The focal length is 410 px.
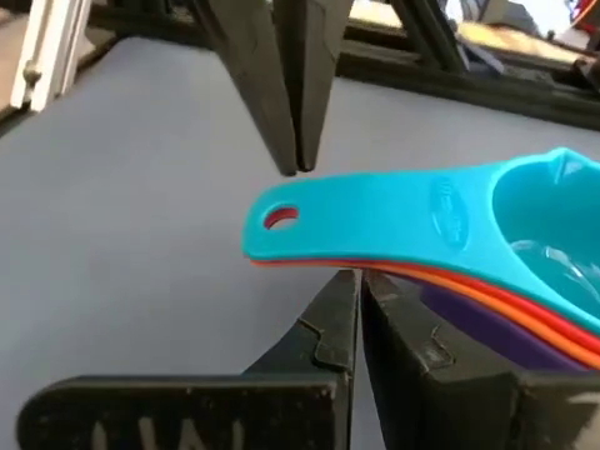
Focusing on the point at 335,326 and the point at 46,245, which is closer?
the point at 335,326

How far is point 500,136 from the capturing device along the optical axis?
9.85 inches

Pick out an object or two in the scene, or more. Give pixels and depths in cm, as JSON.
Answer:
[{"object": "handle", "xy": [330, 256], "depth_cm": 10.9}]

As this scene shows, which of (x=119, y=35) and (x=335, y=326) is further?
(x=119, y=35)

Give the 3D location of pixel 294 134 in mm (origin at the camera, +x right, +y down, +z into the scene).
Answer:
(-2, -32, 142)

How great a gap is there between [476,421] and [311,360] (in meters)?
0.026

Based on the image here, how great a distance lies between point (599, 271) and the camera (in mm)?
128

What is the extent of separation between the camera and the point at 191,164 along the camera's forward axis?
208mm

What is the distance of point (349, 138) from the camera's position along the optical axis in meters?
0.234

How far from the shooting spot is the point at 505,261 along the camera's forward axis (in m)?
0.096

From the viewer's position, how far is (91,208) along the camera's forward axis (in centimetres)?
18.3

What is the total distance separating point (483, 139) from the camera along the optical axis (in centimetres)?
24.7

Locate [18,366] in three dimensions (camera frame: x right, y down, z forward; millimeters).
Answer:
(-90, 45, 135)

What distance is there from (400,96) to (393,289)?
214 millimetres

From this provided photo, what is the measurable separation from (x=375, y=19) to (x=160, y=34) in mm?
160

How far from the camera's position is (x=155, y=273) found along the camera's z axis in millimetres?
163

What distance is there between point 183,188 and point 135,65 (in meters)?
0.124

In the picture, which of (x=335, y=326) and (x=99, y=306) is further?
(x=99, y=306)
